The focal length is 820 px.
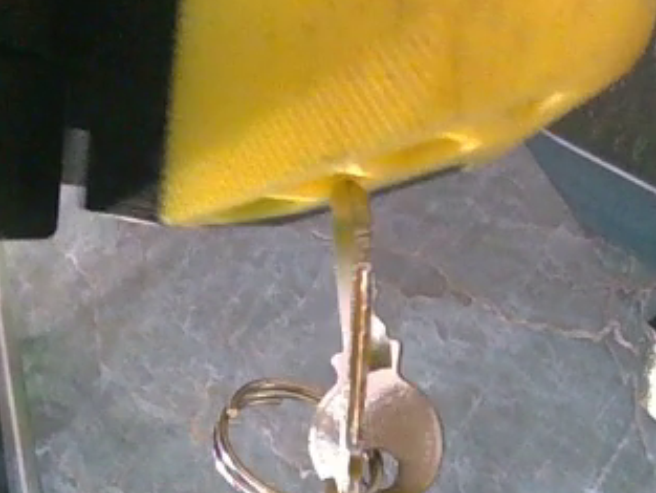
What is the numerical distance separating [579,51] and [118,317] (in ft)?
1.256

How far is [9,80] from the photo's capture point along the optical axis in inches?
4.13

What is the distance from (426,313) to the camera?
1.011 feet

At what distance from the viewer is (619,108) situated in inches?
8.22

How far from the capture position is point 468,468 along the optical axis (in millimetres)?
265

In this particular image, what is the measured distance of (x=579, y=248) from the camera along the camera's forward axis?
0.928ft

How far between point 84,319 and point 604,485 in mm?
293

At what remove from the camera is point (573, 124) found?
0.215m

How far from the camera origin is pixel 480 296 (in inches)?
11.69

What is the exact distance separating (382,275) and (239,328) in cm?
7.4

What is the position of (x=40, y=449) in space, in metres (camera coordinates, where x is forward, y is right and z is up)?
(0.402, -0.139, -0.099)

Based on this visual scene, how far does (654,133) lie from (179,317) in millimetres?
254

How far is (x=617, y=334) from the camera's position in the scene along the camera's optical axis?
0.259 m

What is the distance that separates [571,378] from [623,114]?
0.093m

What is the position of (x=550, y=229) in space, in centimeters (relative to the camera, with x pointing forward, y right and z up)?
(29.4, 8.1, 0.6)

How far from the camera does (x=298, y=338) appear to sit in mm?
339

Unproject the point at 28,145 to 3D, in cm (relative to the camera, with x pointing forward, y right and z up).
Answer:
(10.9, -3.9, 1.3)
